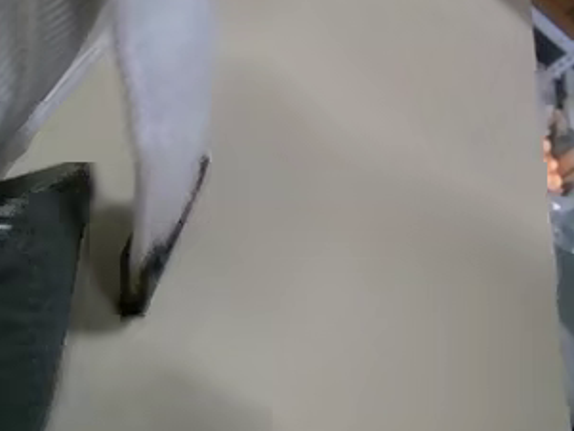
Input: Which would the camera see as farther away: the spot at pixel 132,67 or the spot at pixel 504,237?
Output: spot at pixel 504,237
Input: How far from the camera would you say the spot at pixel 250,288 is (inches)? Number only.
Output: 4.7
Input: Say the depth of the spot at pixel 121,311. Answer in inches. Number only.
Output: 4.1
